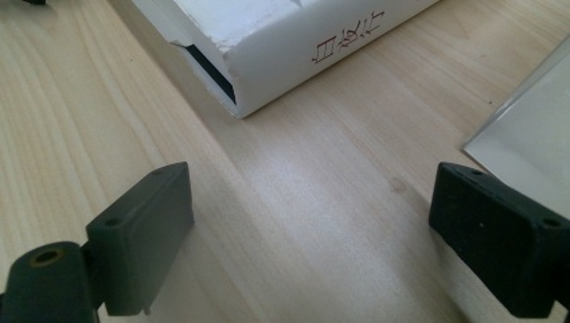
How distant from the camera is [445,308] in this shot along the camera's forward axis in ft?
0.29

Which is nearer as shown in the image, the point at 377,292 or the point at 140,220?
the point at 140,220

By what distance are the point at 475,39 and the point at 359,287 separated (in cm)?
13.4

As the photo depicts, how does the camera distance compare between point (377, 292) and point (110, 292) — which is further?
point (377, 292)

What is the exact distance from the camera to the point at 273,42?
0.320 feet

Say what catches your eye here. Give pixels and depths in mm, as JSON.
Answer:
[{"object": "rack", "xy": [531, 135], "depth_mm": 116}]

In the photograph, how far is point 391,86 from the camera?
5.12 inches

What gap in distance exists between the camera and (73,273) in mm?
51

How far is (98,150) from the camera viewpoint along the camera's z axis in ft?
0.38

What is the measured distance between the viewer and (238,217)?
10.2 centimetres

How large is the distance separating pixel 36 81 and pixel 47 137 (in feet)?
0.12

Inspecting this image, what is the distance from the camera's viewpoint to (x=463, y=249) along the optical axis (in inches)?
3.02

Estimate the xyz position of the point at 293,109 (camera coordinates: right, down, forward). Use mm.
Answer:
(4, -22, 125)

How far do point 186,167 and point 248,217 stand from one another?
0.095 ft

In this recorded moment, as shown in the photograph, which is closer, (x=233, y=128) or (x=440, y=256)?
(x=440, y=256)

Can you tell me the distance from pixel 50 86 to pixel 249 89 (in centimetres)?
9.8

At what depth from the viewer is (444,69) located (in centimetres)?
13.5

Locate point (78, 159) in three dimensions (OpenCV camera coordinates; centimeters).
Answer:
(-8.1, -0.1, 11.4)
